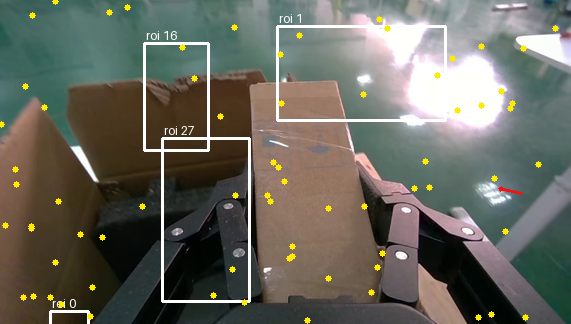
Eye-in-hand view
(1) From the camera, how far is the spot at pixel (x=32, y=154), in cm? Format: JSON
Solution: {"estimate_cm": 29.7}
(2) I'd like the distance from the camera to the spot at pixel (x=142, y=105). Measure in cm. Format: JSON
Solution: {"estimate_cm": 37.6}
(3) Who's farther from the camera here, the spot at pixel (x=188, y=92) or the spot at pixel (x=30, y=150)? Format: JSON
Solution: {"estimate": "spot at pixel (x=188, y=92)"}
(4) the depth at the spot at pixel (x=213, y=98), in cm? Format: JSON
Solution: {"estimate_cm": 39.0}
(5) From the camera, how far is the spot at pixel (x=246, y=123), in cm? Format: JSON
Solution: {"estimate_cm": 42.3}
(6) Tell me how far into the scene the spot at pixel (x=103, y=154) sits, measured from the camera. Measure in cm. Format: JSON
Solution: {"estimate_cm": 39.9}
